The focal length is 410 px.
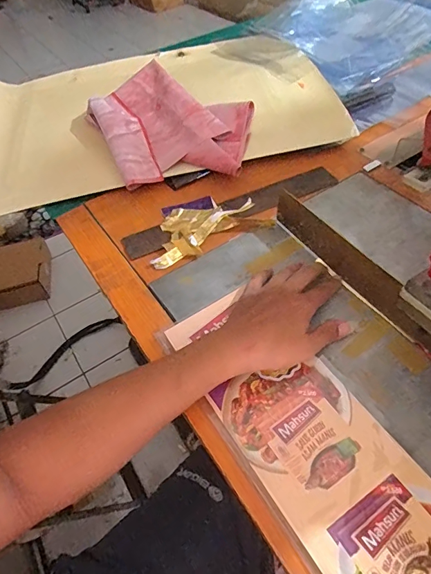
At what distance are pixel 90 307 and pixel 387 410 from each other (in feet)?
4.425

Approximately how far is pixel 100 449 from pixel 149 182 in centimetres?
42.8

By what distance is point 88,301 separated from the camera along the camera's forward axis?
1.630 meters

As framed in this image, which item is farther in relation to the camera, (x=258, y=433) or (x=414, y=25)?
(x=414, y=25)

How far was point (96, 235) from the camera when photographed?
61.8 cm

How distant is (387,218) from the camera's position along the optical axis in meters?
0.585

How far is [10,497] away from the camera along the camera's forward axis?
1.175 feet

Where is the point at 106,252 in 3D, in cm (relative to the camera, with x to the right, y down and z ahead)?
(-15.8, -5.1, 59.2)

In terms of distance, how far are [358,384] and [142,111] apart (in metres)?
0.636

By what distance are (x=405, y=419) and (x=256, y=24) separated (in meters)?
0.963

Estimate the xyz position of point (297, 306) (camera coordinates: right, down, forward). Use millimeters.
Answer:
(87, 20, 434)

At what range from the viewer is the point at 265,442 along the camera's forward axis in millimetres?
397

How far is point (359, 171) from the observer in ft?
2.176

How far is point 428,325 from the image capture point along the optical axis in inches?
14.79

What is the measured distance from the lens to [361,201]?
0.616 metres

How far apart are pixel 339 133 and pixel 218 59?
388 mm

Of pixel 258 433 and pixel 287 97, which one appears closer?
pixel 258 433

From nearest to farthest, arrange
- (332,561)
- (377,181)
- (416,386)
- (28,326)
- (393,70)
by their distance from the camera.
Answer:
1. (332,561)
2. (416,386)
3. (377,181)
4. (393,70)
5. (28,326)

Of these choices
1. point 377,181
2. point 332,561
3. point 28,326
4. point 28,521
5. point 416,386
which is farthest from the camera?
point 28,326

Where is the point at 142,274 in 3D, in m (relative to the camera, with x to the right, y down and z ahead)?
(-0.098, -0.017, 0.553)

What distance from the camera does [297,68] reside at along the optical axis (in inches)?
31.38

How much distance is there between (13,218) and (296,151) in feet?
5.442

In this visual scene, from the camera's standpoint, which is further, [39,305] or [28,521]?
[39,305]
